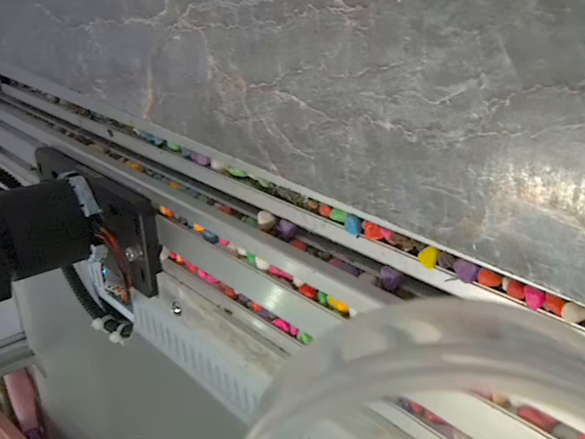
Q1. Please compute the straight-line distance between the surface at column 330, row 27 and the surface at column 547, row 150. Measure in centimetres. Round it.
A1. Somewhere around 11 cm.

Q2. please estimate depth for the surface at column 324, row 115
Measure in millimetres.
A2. Roughly 262 mm.

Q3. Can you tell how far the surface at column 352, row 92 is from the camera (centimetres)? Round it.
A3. Around 24 cm.

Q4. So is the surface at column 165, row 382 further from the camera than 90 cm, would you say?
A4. no

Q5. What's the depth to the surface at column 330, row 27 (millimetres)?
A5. Roughly 245 mm.

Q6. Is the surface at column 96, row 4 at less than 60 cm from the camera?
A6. yes

